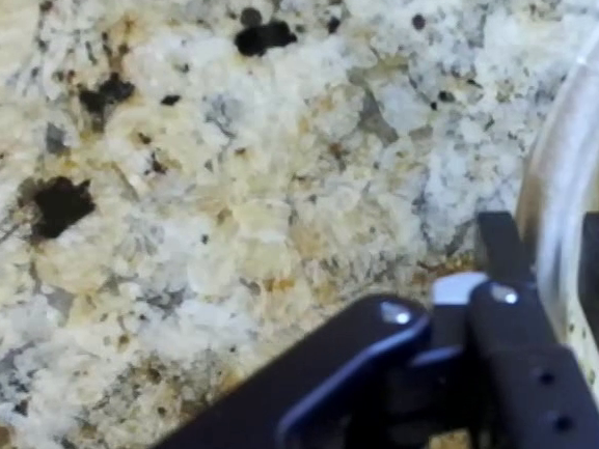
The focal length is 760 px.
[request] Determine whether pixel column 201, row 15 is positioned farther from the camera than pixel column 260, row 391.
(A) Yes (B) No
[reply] (A)
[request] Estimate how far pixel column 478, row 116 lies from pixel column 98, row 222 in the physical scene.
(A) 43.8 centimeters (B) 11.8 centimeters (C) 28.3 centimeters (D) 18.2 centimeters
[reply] (B)
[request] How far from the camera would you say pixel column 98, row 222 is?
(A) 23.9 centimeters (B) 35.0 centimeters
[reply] (A)
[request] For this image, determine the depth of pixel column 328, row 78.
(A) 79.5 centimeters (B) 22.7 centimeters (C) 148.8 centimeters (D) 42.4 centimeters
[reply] (B)
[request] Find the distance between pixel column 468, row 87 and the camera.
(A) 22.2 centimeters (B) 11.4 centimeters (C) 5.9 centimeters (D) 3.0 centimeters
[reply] (A)
